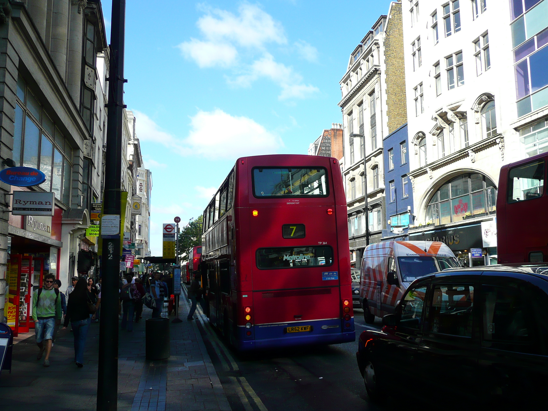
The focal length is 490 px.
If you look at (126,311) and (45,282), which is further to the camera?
(126,311)

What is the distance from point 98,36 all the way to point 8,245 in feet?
68.9

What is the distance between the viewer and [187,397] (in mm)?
6946

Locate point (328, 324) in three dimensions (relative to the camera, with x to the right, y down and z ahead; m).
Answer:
(1.12, 2.45, 10.15)

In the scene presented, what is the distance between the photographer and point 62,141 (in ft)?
66.1

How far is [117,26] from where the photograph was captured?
645 centimetres

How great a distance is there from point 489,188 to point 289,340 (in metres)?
20.2

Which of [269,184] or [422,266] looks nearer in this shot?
[269,184]

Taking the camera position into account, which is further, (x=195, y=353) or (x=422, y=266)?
(x=422, y=266)

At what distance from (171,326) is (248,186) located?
9.05 meters

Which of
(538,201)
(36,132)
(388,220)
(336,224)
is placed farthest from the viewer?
(388,220)

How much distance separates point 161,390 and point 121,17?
530cm

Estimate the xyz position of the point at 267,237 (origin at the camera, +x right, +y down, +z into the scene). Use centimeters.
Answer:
(-14, 63, 993)

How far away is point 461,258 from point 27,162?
2336cm

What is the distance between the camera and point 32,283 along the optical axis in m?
16.8

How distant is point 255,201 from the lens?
9.99m

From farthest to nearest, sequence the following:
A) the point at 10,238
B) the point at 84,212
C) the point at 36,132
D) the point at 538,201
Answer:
the point at 84,212
the point at 36,132
the point at 10,238
the point at 538,201

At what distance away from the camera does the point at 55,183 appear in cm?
1885

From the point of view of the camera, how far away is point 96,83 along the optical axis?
31.6 m

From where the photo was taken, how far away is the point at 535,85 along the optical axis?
2226 centimetres

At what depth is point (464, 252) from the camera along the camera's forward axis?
93.2ft

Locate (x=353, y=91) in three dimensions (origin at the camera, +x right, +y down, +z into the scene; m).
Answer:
(7.46, -10.73, 46.27)

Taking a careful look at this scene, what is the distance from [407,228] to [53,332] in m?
28.5
